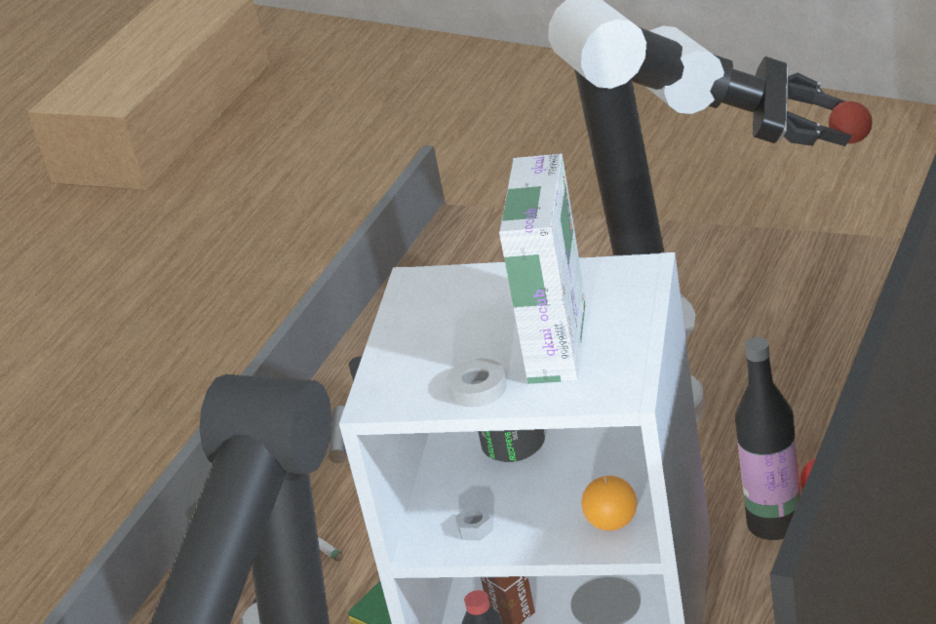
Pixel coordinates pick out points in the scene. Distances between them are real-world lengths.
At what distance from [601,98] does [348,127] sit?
8.971 feet

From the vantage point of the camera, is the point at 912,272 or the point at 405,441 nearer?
the point at 912,272

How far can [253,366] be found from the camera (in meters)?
2.825

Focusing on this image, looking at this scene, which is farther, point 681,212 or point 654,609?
point 681,212

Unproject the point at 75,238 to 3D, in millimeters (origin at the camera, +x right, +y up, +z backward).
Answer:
(-1034, 194, -4828)

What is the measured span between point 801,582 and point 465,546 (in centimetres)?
68.3

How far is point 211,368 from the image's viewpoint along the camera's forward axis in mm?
4217

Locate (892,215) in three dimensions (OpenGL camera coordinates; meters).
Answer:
(0.987, 0.223, -4.257)

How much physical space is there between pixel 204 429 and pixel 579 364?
436mm

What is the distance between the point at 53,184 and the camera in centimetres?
510.2

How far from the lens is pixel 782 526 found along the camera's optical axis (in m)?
2.465

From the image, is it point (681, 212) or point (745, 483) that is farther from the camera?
point (681, 212)

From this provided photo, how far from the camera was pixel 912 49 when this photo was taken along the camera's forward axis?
4.592 meters

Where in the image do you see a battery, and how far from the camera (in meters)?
[330,550], 2.595 meters

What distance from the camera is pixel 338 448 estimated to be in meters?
2.768

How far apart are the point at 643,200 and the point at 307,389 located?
2.348 ft

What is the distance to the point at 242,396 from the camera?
6.463 feet

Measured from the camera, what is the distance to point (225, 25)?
5.258 meters
